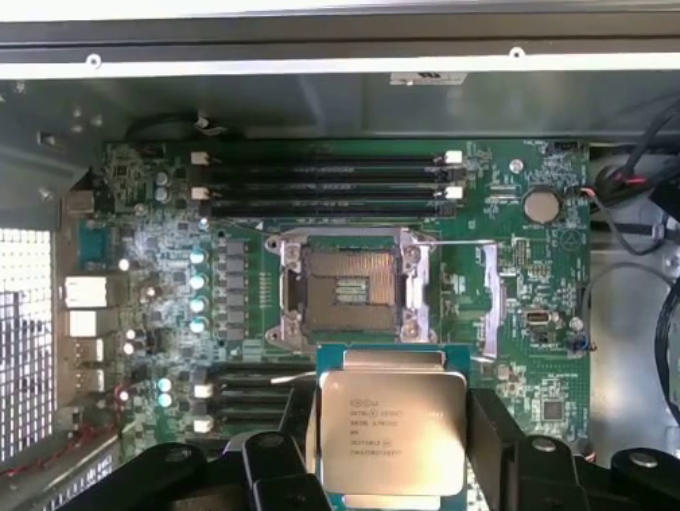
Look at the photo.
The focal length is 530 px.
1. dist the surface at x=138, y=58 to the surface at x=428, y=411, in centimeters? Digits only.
14.0
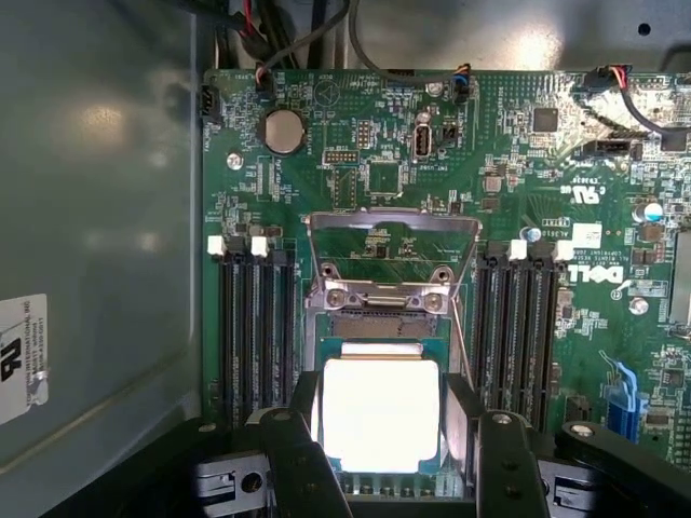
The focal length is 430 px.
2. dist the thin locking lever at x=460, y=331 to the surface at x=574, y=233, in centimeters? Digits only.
7.1
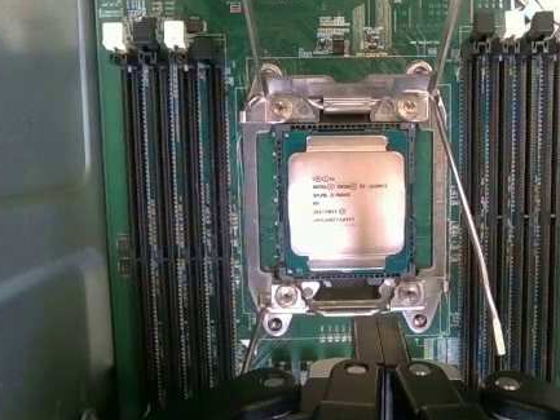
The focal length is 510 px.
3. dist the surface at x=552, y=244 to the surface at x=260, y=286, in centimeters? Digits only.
11.2
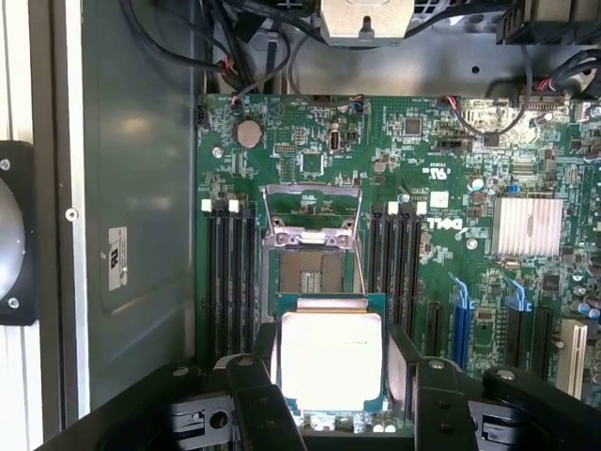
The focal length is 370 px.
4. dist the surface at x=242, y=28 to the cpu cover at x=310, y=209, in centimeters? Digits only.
14.6
